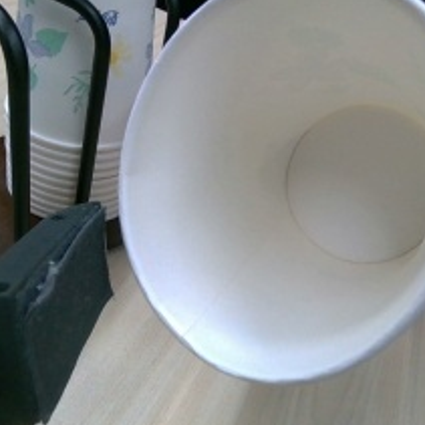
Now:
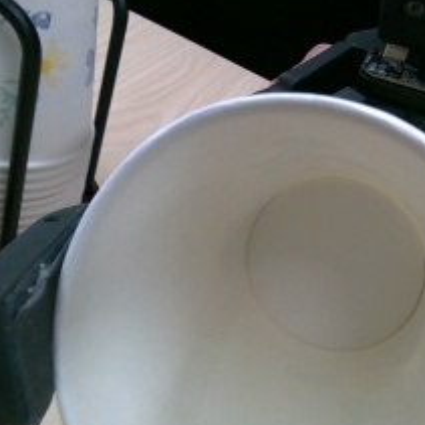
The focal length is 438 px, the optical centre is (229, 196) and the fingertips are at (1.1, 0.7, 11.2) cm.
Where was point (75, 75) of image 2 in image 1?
[137, 65]
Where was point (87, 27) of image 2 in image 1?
[146, 23]
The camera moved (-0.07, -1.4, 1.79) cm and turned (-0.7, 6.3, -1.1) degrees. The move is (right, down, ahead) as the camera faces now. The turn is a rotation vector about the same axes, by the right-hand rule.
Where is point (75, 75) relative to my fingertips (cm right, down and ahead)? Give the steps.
Match in image 1: (137, 65)
Lens distortion: small
Without the rotation = (137, 65) rotated by (0.7, -6.3, 1.1) degrees = (88, 53)
Shift in y = 53 − 75 = -22 px
Pixels from centre = 53 − 196 = -143 px
Depth = (focal length × move down − pixels from centre × move ahead) ÷ shift = (438 × (-1.4) − (-143) × 1.79) ÷ (-22) = (-613.2 − (-255.97)) ÷ (-22) = -357.23 ÷ (-22) = 16.2 cm
Right of the camera = (x − centre x) × depth ÷ focal length = (75 − 229) × 16.2 ÷ 438 = -5.7 cm
Down from the camera = (y − centre y) × depth ÷ focal length = (75 − 196) × 16.2 ÷ 438 = -4.5 cm
Offset = (right, down, depth) − fingertips = (-5.7, -4.5, 16.2) − (1.1, 0.7, 11.2) = (-6.8, -5.2, 5.0) cm
If I closed now, would that point be between the fingertips? no
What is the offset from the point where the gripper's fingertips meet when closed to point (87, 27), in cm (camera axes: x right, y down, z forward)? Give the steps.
Match in image 1: (146, 23)
Lens distortion: small
Without the rotation = (146, 23) rotated by (0.7, -6.3, 1.1) degrees = (98, 10)
Shift in y = 10 − 27 = -17 px
Pixels from centre = 10 − 196 = -186 px
Depth = (focal length × move down − pixels from centre × move ahead) ÷ shift = (438 × (-1.4) − (-186) × 1.79) ÷ (-17) = (-613.2 − (-332.94)) ÷ (-17) = -280.26 ÷ (-17) = 16.5 cm
Right of the camera = (x − centre x) × depth ÷ focal length = (87 − 229) × 16.5 ÷ 438 = -5.3 cm
Down from the camera = (y − centre y) × depth ÷ focal length = (27 − 196) × 16.5 ÷ 438 = -6.4 cm
Offset = (right, down, depth) − fingertips = (-5.3, -6.4, 16.5) − (1.1, 0.7, 11.2) = (-6.4, -7.1, 5.3) cm
If I closed now, would that point be between the fingertips? no
